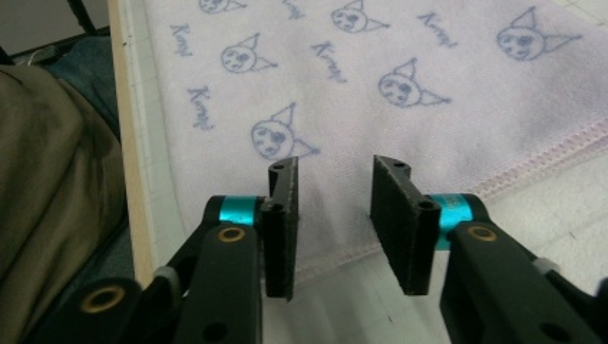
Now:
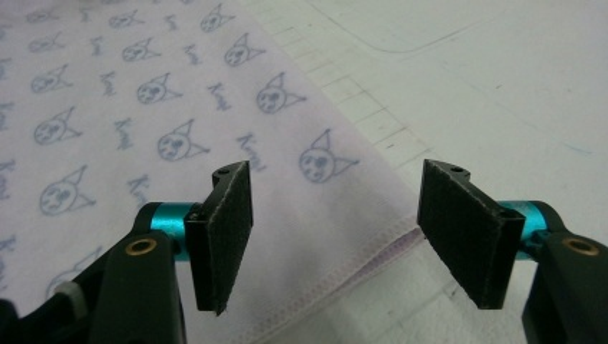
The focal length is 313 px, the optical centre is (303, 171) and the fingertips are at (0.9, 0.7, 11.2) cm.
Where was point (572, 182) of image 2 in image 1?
out of view
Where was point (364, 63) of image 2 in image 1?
out of view
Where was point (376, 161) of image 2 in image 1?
[605, 35]
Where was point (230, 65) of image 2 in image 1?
out of view
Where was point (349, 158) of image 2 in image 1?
[566, 34]
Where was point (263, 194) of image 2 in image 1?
[459, 68]
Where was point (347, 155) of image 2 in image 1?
[563, 31]
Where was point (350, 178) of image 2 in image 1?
[571, 53]
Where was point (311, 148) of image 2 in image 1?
[511, 26]
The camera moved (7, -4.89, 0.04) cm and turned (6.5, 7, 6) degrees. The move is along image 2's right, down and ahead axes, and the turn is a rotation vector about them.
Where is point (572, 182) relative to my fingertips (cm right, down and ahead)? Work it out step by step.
Match in image 1: out of view, so can't triangulate
Estimated depth ≈ 15.5 cm
Right of the camera ≈ 13.5 cm
Down from the camera ≈ 0.6 cm
Offset = (right, down, depth) − fingertips = (13.5, 0.6, 15.5) − (0.9, 0.7, 11.2) = (12.6, -0.1, 4.3) cm
Would closing now pinch that exact spot? no
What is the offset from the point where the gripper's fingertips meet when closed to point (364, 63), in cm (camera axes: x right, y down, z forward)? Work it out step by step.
Match in image 1: out of view, so can't triangulate
Estimated depth ≈ 21.3 cm
Right of the camera = (x − centre x) × depth ÷ focal length = (364 − 303) × 21.3 ÷ 313 = 4.2 cm
Down from the camera = (y − centre y) × depth ÷ focal length = (63 − 171) × 21.3 ÷ 313 = -7.3 cm
Offset = (right, down, depth) − fingertips = (4.2, -7.3, 21.3) − (0.9, 0.7, 11.2) = (3.3, -8.0, 10.1) cm
Would closing now pinch that exact spot? no
